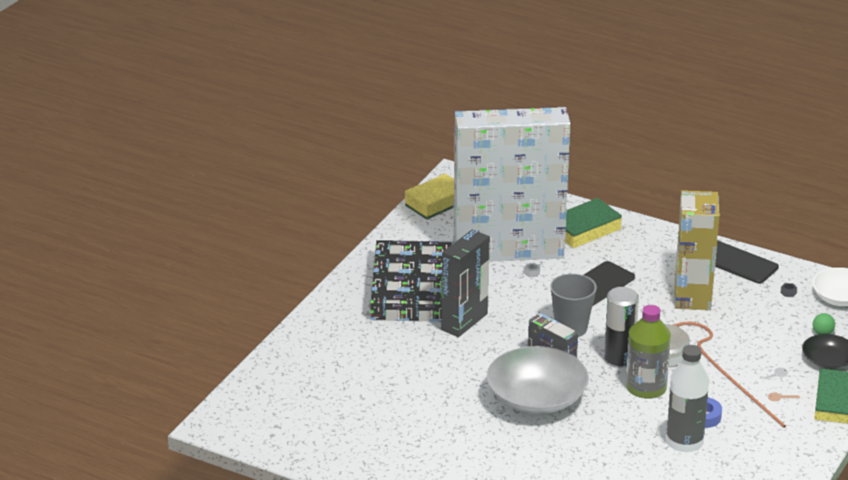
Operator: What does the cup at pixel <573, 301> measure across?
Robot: Roughly 0.07 m.
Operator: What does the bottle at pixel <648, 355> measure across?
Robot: Roughly 0.07 m.
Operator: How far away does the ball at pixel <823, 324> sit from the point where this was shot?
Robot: Roughly 4.23 m.
